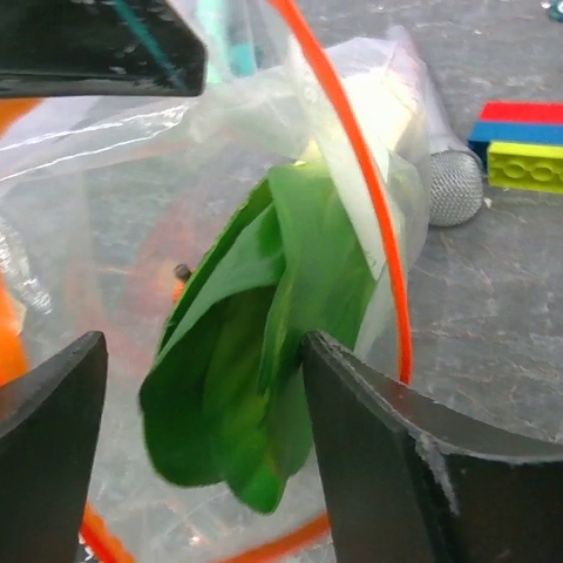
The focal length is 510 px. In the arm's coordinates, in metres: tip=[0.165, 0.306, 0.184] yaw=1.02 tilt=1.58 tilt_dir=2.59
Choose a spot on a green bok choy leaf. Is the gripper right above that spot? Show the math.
Green bok choy leaf: pixel (278, 317)
Going straight down, the gripper lands at: (204, 340)
Offset right in the picture ≈ 0.025 m
Offset up in the picture ≈ -0.004 m
Picture right, in the arm's axes = (cos(yaw), sin(yaw)) = (cos(1.02), sin(1.02)) = (0.523, 0.852)
Picture up, in the arm's axes = (-sin(yaw), cos(yaw)) = (-0.852, 0.523)
Move = offset right × picture right + offset up × picture up = 0.025 × (0.523, 0.852) + (-0.004) × (-0.852, 0.523) = (0.016, 0.019) m
Target = tip + move = (0.165, 0.306) + (0.016, 0.019) = (0.181, 0.325) m
Length of the move = √(0.016² + 0.019²) = 0.025 m
Lined up (within 0.02 m)? 0.025 ≥ 0.02, so no
